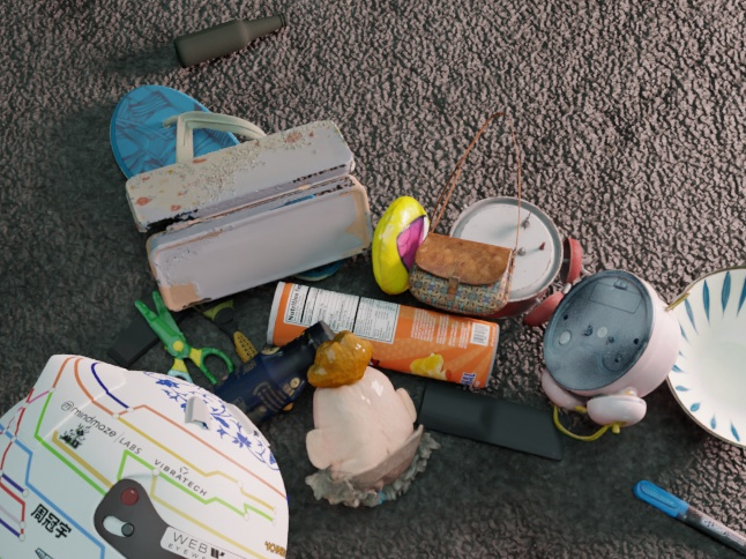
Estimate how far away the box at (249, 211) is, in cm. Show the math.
Edge pixels: (136, 226), (354, 157)
Physical size parallel to the image plane ≈ 22.0 cm
Size in the image = sqrt((354 - 136)^2 + (226 - 157)^2) = 229 px
Focal length ≈ 1060 px
Distance = focal length * physical size / size in the image = 1060 * 22.0 / 229 = 101.8 cm
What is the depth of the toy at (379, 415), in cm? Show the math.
Edge pixels: (353, 333), (353, 507)
Physical size parallel to the image plane ≈ 15.7 cm
Size in the image = 507 - 333 = 174 px
Distance = focal length * physical size / size in the image = 1060 * 15.7 / 174 = 95.6 cm
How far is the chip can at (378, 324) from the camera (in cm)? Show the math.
Edge pixels: (270, 312), (494, 357)
Physical size parallel to the image plane ≈ 21.7 cm
Size in the image = sqrt((494 - 270)^2 + (357 - 312)^2) = 228 px
Distance = focal length * physical size / size in the image = 1060 * 21.7 / 228 = 100.9 cm
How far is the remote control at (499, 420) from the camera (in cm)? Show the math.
Edge pixels: (420, 403), (560, 437)
Physical size parallel to the image plane ≈ 13.7 cm
Size in the image = sqrt((560 - 420)^2 + (437 - 403)^2) = 144 px
Distance = focal length * physical size / size in the image = 1060 * 13.7 / 144 = 100.8 cm
